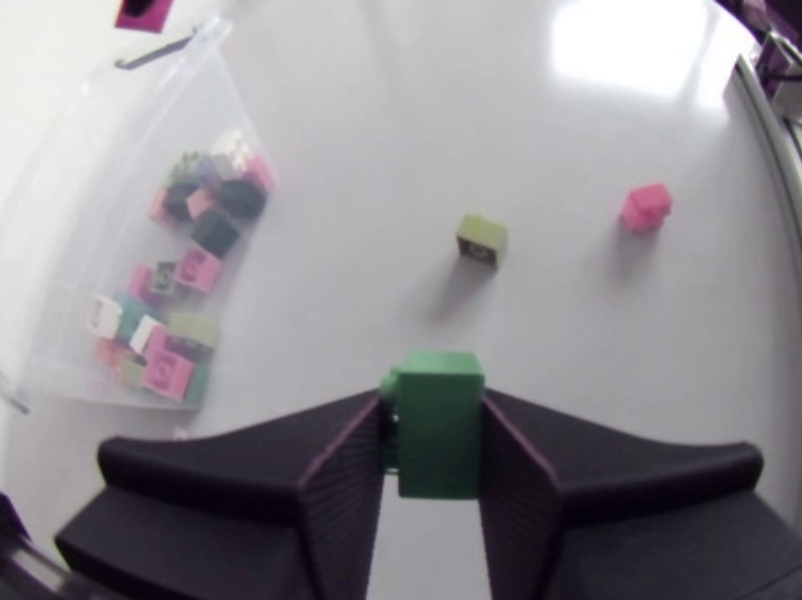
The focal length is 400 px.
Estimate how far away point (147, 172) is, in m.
0.186
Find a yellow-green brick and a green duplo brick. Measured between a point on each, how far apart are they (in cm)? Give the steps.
Yellow-green brick: at (482, 239), depth ~ 26.3 cm
Green duplo brick: at (432, 434), depth ~ 8.5 cm
Gap across the image ~ 7.3 cm
Depth gap = 26.3 - 8.5 = 17.8 cm
Distance = sqrt(gap across the image**2 + depth gap**2) = sqrt(7.3**2 + 17.8**2) = 19.2 cm
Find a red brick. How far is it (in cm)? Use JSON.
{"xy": [643, 209], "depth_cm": 25.5}
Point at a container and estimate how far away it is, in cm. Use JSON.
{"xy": [114, 204], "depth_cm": 15.7}
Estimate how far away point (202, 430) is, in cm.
26.9
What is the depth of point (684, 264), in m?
0.266
